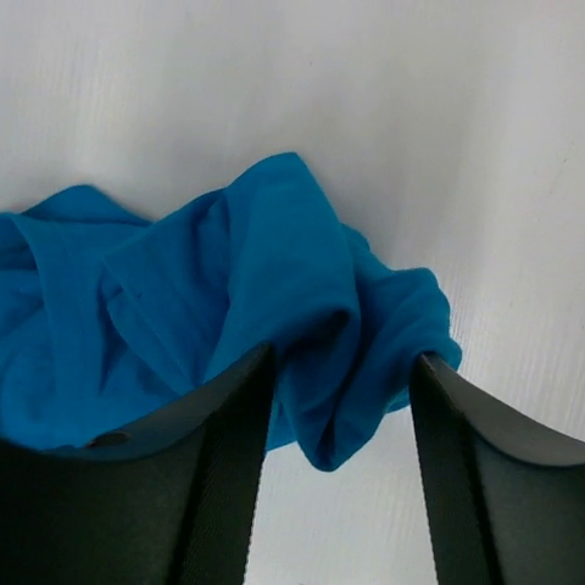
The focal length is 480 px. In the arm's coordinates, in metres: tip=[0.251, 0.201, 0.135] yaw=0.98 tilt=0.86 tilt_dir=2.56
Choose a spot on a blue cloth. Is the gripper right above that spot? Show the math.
Blue cloth: at (95, 311)
Where the gripper would land: (342, 349)
Gap right in the picture ≈ -0.120 m
Gap up in the picture ≈ 0.007 m
Picture right, in the arm's axes = (cos(yaw), sin(yaw)) = (cos(0.98), sin(0.98)) = (0.557, 0.830)
Picture up, in the arm's axes = (-sin(yaw), cos(yaw)) = (-0.830, 0.557)
Move = gap right × picture right + gap up × picture up = -0.120 × (0.557, 0.830) + 0.007 × (-0.830, 0.557) = (-0.073, -0.096) m
Goal = tip + move = (0.251, 0.201) + (-0.073, -0.096) = (0.178, 0.105) m
Length of the move = √((-0.073)² + (-0.096)²) = 0.121 m
Lined up (within 0.02 m)? 0.121 ≥ 0.02, so no
